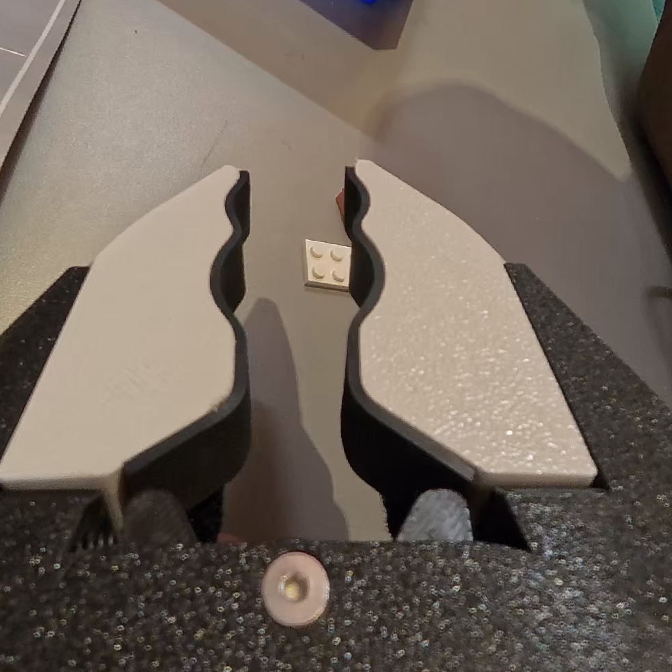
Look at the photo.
Prompt: Figure out whether the spot at (496, 177) or the spot at (211, 311) is nearer the camera.
Response: the spot at (211, 311)

Prompt: In this photo, does the spot at (44, 21) lie less than 0.09 m from the point the shot was taken from? Answer yes or no.
Response: no

Prompt: which of the spot at (208, 147) and the spot at (527, 306) does the camera see from farther away
Response: the spot at (208, 147)

Prompt: What depth does the camera see the spot at (551, 27) at?
Response: 0.363 m

Prompt: Range to the spot at (85, 174)?
Response: 0.161 m

Prompt: Please compute the straight-line distance between the spot at (208, 147) and the spot at (211, 311).
Response: 0.124 m

Prompt: So how far is the spot at (496, 177) from the spot at (85, 174)?
Response: 0.190 m

